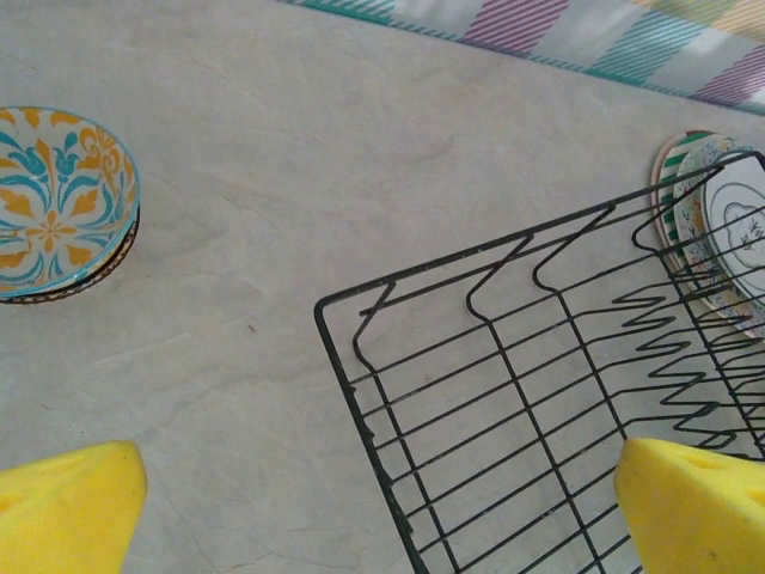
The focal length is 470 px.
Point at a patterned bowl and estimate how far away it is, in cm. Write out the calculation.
Pixel: (61, 201)
Opposite edges: (70, 113), (70, 295)
Size in pixels = 295 − 113 = 182 px
True size ≈ 11.1 cm
Distance = focal length × true size / size in pixels = 470 × 11.1 / 182 = 28.7 cm
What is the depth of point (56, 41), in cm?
36.3
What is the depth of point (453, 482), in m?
0.368
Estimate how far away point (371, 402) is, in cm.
36.4
